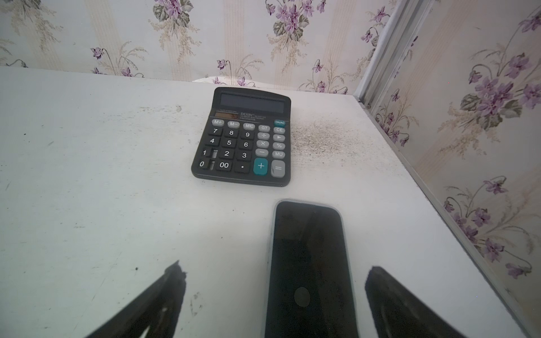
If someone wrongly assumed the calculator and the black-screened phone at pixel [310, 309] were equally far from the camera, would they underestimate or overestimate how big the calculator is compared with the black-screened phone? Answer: underestimate
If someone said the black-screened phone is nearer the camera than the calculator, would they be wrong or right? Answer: right
